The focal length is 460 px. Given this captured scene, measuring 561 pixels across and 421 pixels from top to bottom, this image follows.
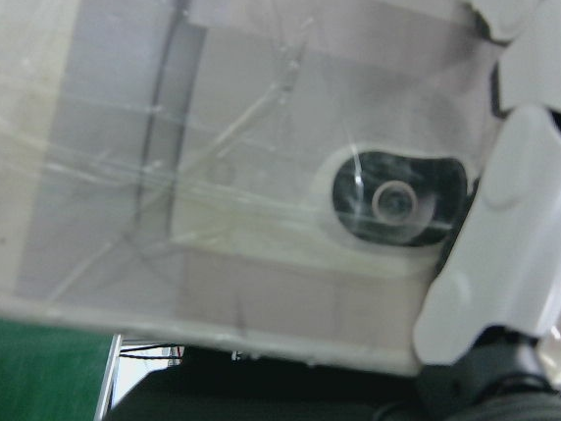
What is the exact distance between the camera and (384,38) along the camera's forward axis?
4.75 inches

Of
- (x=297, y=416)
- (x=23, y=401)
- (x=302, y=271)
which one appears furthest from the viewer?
(x=23, y=401)

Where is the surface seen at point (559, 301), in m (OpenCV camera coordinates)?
(0.054, 0.018, 0.087)

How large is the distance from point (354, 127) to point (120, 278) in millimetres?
68

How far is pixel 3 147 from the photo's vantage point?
0.103m

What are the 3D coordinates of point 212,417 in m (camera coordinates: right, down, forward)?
(-0.013, 0.040, 0.088)

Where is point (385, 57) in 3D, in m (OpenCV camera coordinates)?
(0.028, -0.040, 0.120)

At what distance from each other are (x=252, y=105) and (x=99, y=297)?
58 mm

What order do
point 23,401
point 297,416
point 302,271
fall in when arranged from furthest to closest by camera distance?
1. point 23,401
2. point 302,271
3. point 297,416

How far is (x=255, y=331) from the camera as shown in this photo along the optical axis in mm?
106

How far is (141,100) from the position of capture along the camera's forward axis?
0.358 ft

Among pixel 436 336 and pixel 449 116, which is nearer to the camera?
pixel 436 336

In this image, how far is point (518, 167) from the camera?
8.6 centimetres

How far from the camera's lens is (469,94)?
123 millimetres

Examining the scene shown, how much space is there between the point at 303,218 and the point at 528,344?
0.054 metres

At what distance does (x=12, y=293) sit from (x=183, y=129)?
2.12 inches

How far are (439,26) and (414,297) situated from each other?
7.3 cm

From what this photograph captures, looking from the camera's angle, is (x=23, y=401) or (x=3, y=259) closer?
(x=3, y=259)

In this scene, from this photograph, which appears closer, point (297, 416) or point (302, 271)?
point (297, 416)

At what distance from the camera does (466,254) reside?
9.4 cm

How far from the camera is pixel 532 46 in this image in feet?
0.299

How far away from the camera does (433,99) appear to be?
122 mm
